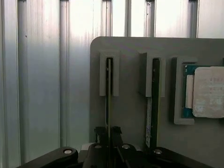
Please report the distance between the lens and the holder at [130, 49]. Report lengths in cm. approx. 15.9cm
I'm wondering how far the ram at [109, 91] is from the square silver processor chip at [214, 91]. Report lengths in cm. approx. 8.6cm
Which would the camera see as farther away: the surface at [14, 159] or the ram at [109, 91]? the surface at [14, 159]
